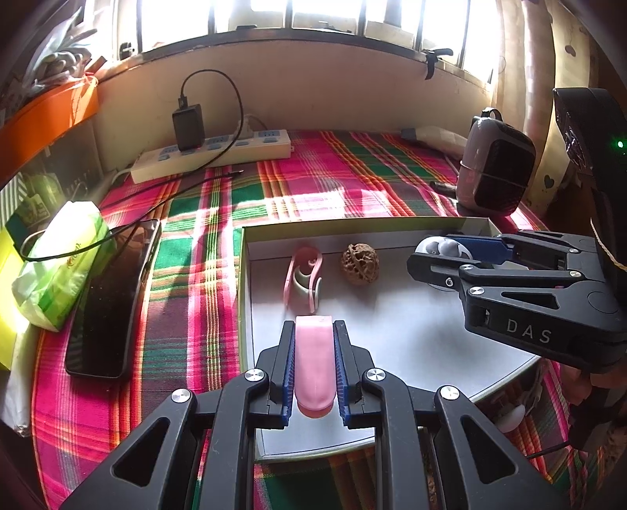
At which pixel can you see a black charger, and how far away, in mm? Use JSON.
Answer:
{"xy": [188, 128], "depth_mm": 271}

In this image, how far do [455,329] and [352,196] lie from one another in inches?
6.97

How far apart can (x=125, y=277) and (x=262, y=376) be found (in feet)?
0.542

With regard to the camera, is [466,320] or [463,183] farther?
[463,183]

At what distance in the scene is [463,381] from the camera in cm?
12.8

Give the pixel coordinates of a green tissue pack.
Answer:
[59, 263]

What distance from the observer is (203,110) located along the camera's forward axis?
0.333 meters

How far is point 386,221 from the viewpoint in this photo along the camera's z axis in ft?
0.598

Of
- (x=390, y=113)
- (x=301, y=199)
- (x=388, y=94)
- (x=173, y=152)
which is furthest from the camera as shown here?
(x=390, y=113)

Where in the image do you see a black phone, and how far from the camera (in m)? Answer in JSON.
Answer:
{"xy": [113, 298], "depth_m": 0.145}

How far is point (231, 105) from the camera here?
1.136 feet

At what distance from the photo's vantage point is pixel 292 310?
0.160 meters

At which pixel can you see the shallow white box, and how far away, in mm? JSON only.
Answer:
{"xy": [392, 345], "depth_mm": 147}

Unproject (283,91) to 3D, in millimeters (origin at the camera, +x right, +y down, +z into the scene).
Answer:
(-54, -320, 355)

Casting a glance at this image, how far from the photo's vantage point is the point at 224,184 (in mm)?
272

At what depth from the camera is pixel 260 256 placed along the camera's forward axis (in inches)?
7.26

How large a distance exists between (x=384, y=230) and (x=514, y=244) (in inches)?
4.14

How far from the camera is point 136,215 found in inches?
8.92

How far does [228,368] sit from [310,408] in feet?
0.231

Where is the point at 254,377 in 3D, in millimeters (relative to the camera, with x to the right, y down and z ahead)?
(-20, 38, 75)

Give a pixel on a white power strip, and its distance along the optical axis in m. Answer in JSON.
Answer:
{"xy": [211, 153], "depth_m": 0.292}

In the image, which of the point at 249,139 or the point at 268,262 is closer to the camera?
the point at 268,262
